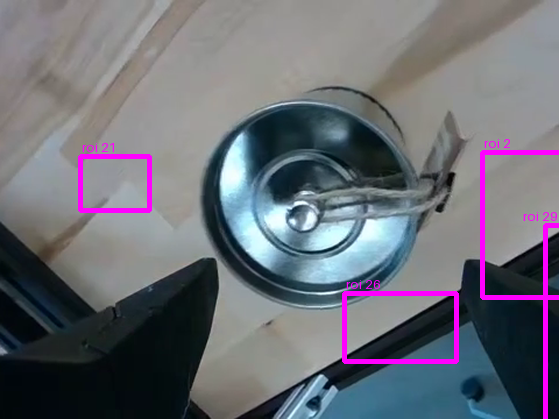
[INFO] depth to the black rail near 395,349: 24.8 cm
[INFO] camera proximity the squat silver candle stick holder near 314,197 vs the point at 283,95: the squat silver candle stick holder near 314,197
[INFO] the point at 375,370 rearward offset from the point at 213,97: 3.9 cm
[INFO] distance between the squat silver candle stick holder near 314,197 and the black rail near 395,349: 17.0 cm
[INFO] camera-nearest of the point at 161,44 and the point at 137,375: the point at 137,375
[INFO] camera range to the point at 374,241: 12.7 cm
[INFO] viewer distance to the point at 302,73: 20.0 cm
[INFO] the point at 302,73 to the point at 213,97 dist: 5.3 cm
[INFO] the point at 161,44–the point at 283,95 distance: 7.3 cm
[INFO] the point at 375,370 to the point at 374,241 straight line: 16.7 cm
